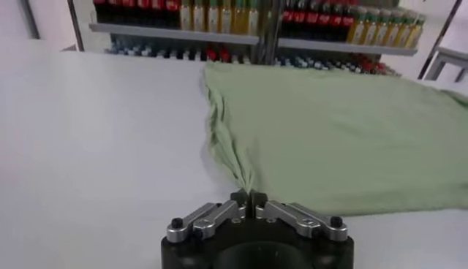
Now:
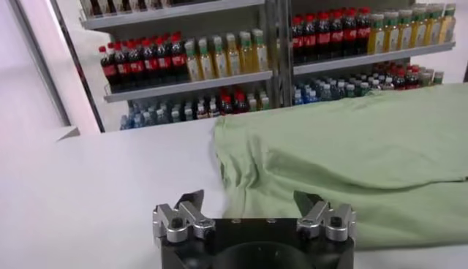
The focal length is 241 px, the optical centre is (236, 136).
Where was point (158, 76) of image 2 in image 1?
[148, 16]
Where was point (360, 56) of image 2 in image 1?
[339, 43]
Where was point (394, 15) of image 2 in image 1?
[376, 12]
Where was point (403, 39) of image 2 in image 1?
[377, 37]
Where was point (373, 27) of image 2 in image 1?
[356, 18]
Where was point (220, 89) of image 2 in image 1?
[207, 45]
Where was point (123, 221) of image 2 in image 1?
[134, 113]
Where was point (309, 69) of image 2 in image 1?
[293, 44]
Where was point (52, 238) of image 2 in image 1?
[81, 113]
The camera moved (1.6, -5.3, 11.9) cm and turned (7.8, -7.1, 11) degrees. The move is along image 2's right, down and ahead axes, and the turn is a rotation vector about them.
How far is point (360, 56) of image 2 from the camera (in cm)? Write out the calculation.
In image 1: (339, 43)
Lens distortion: small
Without the rotation = (339, 43) rotated by (-7.8, 7.1, -11) degrees = (353, 54)
Shift in x = 353 − 360 = -7 px, too small to triangulate
Estimated depth ≈ 126.1 cm
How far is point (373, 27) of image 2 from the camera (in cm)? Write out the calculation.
In image 1: (356, 18)
Lens distortion: small
Without the rotation = (356, 18) rotated by (-7.8, 7.1, -11) degrees = (364, 27)
Shift in x = 364 − 373 = -9 px, too small to triangulate
Estimated depth ≈ 123.6 cm
